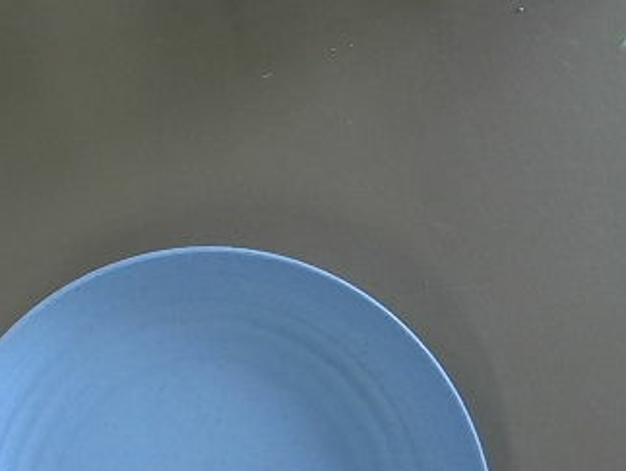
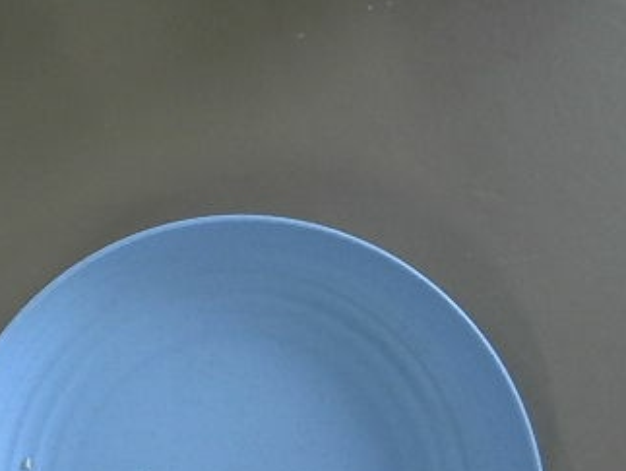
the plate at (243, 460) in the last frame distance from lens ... 0.36 metres
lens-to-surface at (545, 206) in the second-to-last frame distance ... 0.41 metres
